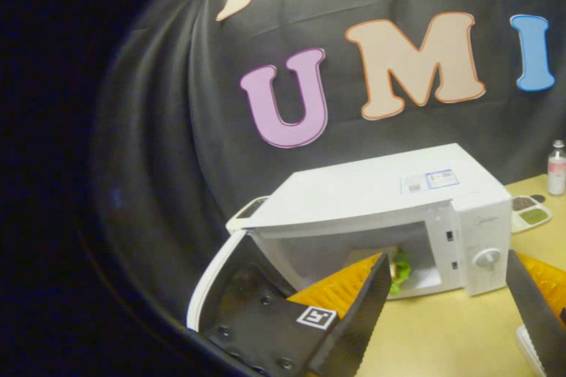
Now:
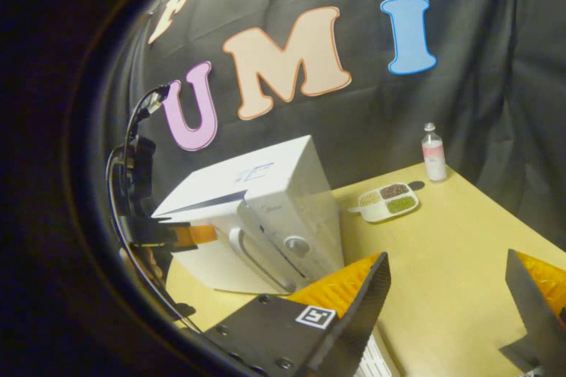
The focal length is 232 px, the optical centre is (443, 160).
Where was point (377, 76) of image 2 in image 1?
[506, 90]
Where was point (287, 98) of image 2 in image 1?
[421, 102]
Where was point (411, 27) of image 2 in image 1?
[536, 46]
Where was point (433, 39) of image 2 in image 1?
[552, 59]
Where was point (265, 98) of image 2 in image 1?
[396, 99]
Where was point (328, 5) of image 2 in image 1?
[461, 10]
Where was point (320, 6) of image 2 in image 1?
[454, 10]
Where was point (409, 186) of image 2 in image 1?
[534, 199]
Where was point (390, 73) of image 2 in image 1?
[518, 89]
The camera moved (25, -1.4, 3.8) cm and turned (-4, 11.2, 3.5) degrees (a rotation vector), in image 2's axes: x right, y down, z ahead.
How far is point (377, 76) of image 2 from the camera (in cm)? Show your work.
In image 1: (506, 90)
Lens distortion: too large to triangulate
Depth by eye ≈ 64.6 cm
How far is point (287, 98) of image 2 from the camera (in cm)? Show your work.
In image 1: (421, 102)
Lens distortion: too large to triangulate
Depth by eye ≈ 54.7 cm
